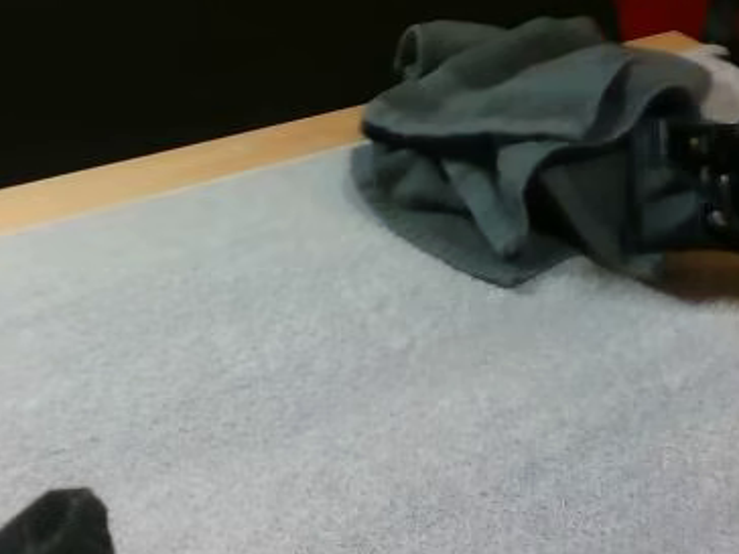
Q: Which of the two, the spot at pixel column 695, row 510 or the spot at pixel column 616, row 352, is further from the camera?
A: For the spot at pixel column 695, row 510 versus the spot at pixel column 616, row 352, the deeper object is the spot at pixel column 616, row 352.
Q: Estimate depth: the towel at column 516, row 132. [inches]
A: From the look of it, the towel at column 516, row 132 is 27 in from the camera.
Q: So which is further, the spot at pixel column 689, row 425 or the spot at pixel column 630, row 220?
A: Of the two, the spot at pixel column 689, row 425 and the spot at pixel column 630, row 220, the farther is the spot at pixel column 630, row 220.
